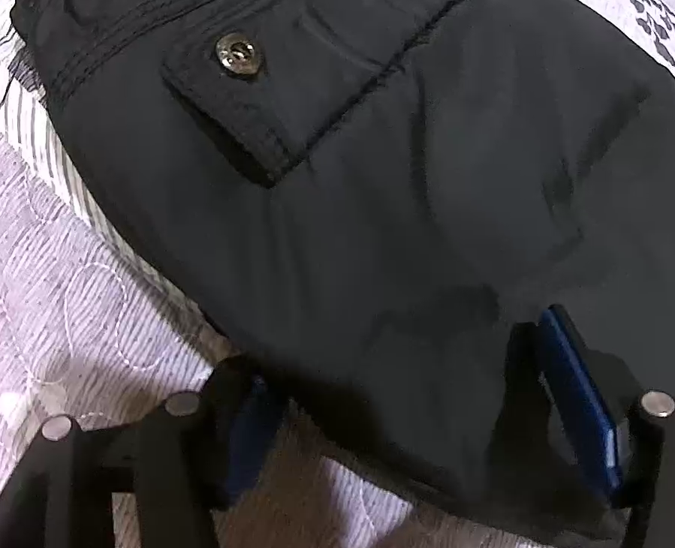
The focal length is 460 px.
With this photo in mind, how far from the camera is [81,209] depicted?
12.6cm

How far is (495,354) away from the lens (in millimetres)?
118

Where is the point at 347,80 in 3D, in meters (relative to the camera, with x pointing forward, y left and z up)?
(0.122, -0.002, 0.054)

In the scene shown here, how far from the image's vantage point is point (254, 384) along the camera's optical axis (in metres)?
0.096

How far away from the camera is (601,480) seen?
0.065 meters

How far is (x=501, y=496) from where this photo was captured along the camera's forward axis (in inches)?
4.32

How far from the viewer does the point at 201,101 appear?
10.7cm

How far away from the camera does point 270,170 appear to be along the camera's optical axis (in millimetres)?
111

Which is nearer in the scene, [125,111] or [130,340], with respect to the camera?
[125,111]

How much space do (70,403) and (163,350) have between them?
34 mm

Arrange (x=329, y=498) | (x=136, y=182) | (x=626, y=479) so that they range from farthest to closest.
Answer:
1. (x=329, y=498)
2. (x=136, y=182)
3. (x=626, y=479)

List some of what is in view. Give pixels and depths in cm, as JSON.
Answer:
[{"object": "pants", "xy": [420, 128], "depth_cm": 12.8}]

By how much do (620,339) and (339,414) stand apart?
3.85 inches

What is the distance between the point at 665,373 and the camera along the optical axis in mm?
136

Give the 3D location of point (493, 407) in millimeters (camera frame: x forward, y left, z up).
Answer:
(113, -39, -36)

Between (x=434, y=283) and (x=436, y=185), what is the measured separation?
28mm

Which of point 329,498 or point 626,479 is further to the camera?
point 329,498
